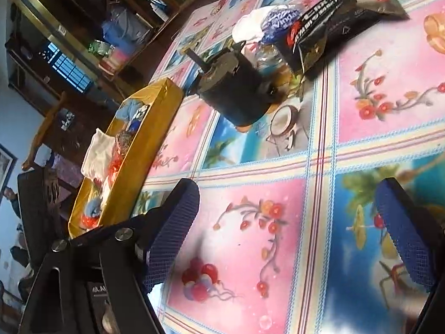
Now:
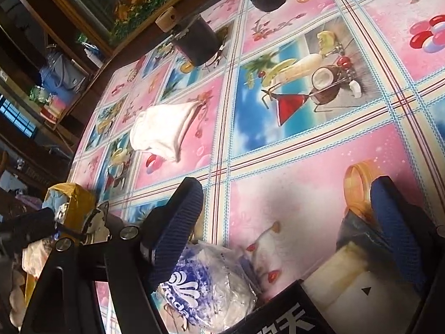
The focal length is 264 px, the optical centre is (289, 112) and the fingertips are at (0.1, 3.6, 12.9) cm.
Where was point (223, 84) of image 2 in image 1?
out of view
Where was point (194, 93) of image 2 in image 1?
[294, 1]
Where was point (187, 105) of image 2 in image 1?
[291, 6]
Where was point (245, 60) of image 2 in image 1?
out of view
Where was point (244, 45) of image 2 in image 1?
out of view
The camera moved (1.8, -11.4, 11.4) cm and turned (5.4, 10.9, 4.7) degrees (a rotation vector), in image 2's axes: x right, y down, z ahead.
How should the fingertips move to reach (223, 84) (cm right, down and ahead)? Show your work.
In image 1: out of view, so can't triangulate
Depth by eye ≈ 30.9 cm
Right of the camera ≈ -7.9 cm
Down from the camera ≈ -3.4 cm
From the fingertips = (right, down, depth) − fingertips = (-7.9, -3.4, 30.9) − (0.1, 3.6, 12.9) = (-8.0, -7.0, 18.0) cm
Is that point where the fingertips would close? no
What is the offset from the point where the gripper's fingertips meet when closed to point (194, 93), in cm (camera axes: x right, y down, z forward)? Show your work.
In image 1: (294, 1)
Lens distortion: too large to triangulate
Depth by eye ≈ 33.6 cm
Right of the camera ≈ -12.6 cm
Down from the camera ≈ -2.6 cm
From the fingertips = (right, down, depth) − fingertips = (-12.6, -2.6, 33.6) − (0.1, 3.6, 12.9) = (-12.7, -6.2, 20.7) cm
Is that point where the fingertips would close? no
